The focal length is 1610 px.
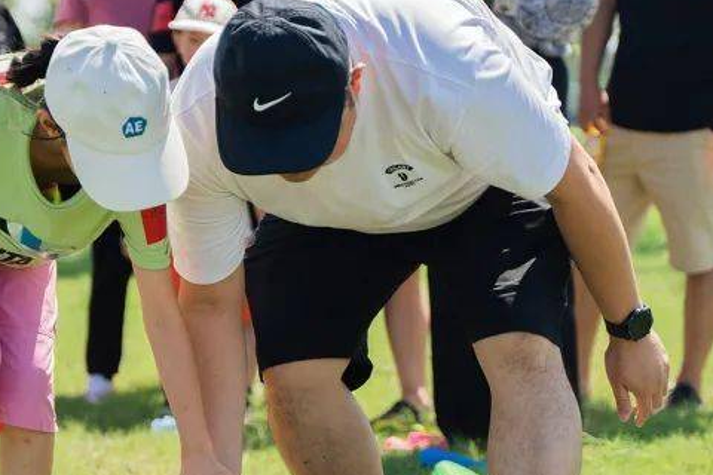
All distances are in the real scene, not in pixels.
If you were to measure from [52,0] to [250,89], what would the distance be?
30.1 meters

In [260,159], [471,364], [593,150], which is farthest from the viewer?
[593,150]

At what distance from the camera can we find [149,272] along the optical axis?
3.30 meters

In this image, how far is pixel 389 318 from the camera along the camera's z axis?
21.3ft

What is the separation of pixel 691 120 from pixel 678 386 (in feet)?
3.56

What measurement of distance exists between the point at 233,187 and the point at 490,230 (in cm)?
61

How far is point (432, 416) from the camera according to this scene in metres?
6.48

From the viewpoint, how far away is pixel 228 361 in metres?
3.52

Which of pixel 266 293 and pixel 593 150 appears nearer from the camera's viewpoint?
pixel 266 293

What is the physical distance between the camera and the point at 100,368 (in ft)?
23.2

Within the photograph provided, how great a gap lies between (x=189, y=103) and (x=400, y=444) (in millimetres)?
2733

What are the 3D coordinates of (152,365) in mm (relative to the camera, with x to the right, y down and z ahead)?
(-1046, 658, 8188)

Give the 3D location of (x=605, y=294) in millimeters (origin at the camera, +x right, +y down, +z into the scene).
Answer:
(542, 126, 3572)

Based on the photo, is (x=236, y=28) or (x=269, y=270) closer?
(x=236, y=28)

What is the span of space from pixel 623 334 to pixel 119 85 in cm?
132

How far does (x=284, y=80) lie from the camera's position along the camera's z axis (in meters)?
2.88

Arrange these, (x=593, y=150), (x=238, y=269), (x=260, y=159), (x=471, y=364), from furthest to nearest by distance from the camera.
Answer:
1. (x=593, y=150)
2. (x=471, y=364)
3. (x=238, y=269)
4. (x=260, y=159)

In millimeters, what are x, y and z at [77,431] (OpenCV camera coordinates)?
(-1092, 761, 6239)

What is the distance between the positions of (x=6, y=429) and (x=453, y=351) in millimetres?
2444

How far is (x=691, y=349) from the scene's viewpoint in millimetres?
6766

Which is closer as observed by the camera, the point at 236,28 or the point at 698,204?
the point at 236,28

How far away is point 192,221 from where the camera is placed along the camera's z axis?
341 cm

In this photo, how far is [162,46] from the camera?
21.5 ft
